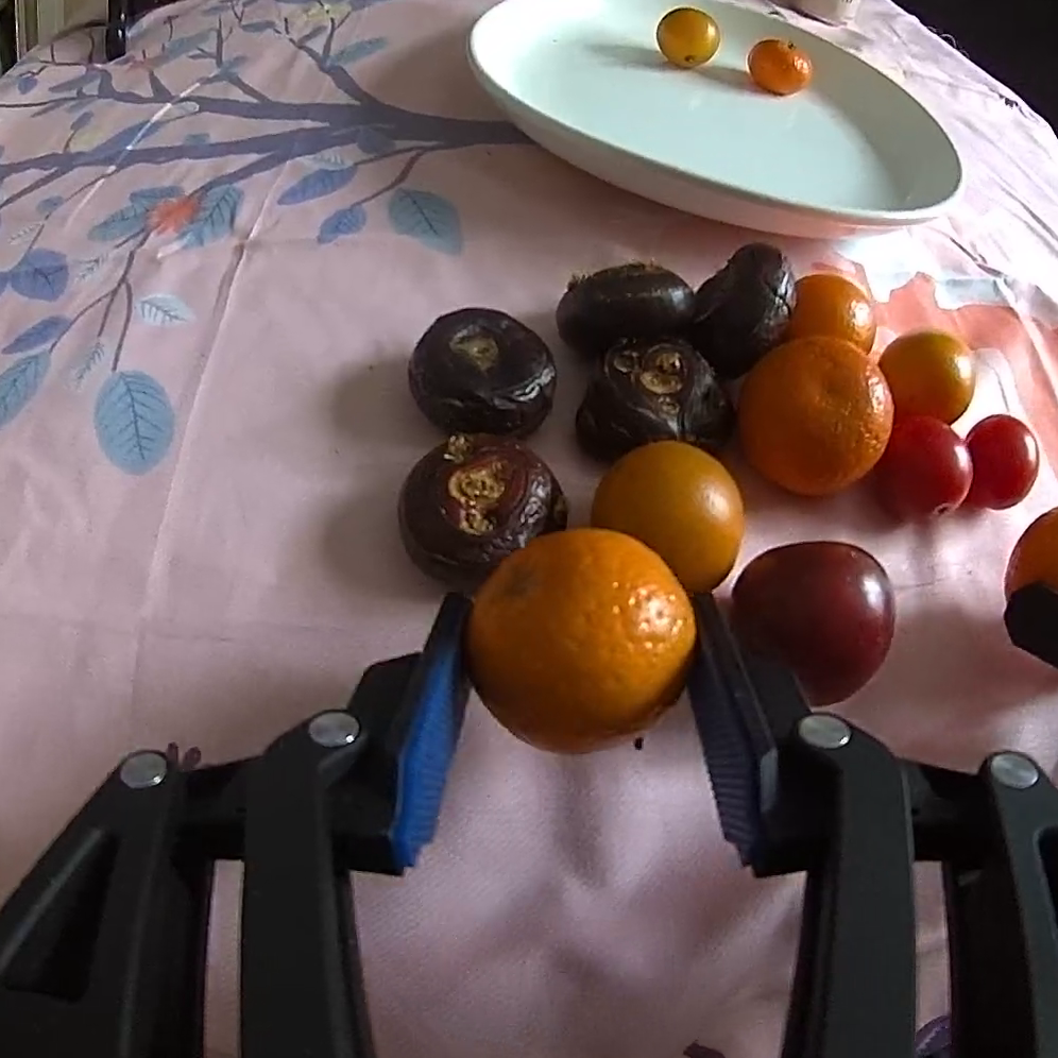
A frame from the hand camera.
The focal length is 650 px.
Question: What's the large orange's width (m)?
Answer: roughly 0.039 m

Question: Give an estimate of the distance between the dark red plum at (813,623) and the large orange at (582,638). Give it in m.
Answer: Roughly 0.061 m in a straight line.

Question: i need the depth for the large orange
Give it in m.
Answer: It's 0.098 m away.

